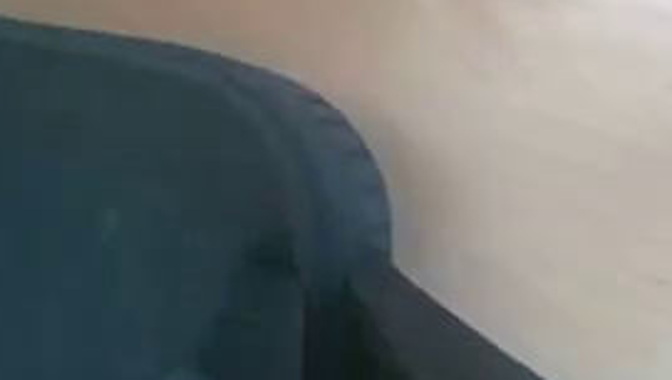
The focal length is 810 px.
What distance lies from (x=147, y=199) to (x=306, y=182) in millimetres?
36

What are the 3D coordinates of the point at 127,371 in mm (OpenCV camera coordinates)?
(-37, 32, 142)

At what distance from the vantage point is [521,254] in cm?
12.9

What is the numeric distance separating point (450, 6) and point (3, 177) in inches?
3.47

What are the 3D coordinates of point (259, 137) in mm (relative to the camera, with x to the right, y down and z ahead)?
(-12, -8, 125)

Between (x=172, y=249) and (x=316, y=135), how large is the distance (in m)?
0.033

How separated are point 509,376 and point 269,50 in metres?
0.088

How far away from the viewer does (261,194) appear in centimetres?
12.7

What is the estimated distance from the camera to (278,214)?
0.125 m

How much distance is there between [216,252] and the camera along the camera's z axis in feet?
0.434

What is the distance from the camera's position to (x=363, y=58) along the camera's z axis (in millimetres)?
139

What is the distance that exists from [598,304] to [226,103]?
0.064m

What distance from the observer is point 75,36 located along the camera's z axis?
142 millimetres

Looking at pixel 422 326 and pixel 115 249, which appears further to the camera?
pixel 115 249

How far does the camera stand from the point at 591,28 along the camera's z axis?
12.5 centimetres

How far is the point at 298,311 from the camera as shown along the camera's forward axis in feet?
0.285

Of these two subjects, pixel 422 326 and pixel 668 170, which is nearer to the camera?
pixel 422 326

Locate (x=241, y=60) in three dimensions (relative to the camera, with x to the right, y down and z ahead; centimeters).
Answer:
(-1.8, -2.4, 14.8)

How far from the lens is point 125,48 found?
0.138m
